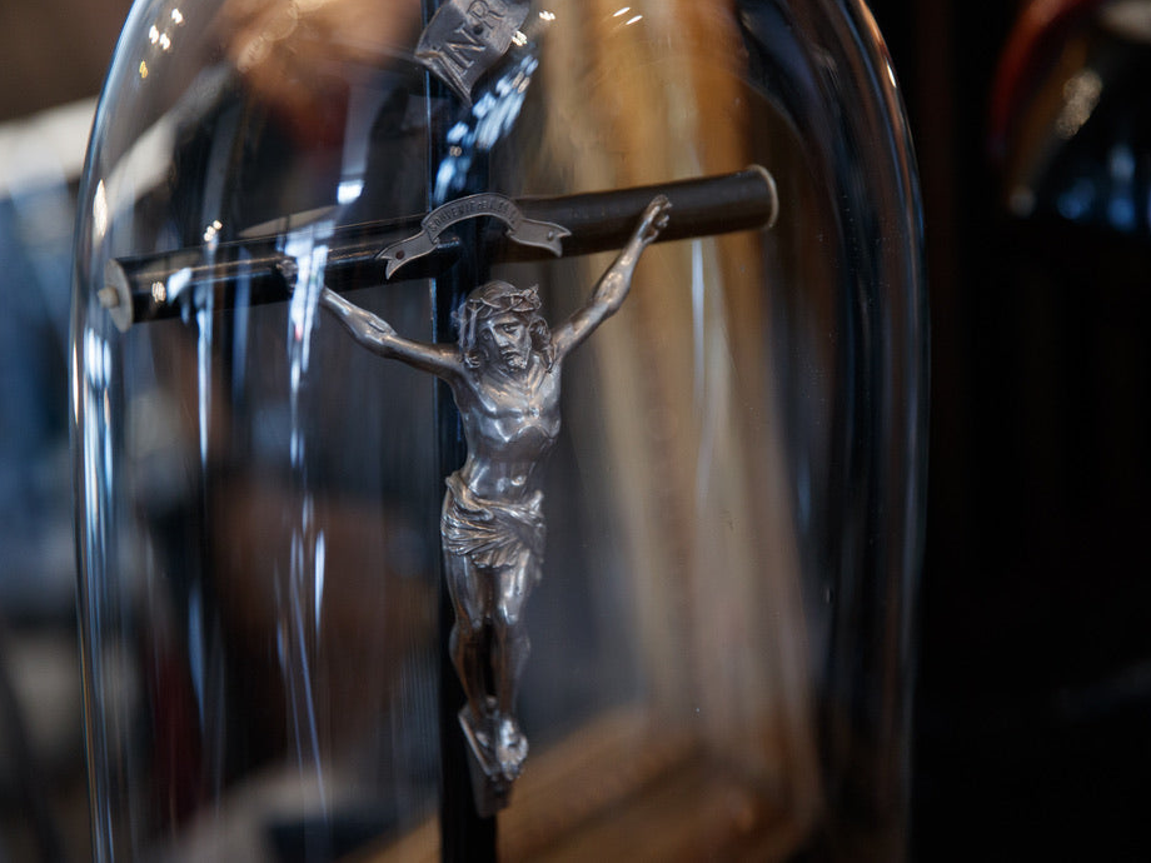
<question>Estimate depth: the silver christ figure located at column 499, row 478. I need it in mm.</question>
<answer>572</answer>
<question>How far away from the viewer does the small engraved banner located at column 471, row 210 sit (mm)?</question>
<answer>566</answer>
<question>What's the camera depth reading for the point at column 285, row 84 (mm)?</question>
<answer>580</answer>
